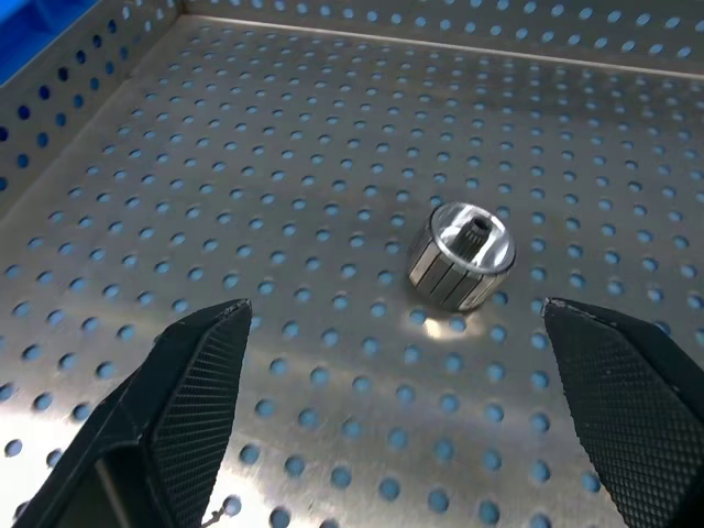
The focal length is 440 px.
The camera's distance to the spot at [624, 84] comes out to 32 cm.
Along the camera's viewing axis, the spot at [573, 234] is 24 cm out.
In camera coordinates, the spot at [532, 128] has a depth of 29 cm.
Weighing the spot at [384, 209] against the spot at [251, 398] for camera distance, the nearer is the spot at [251, 398].
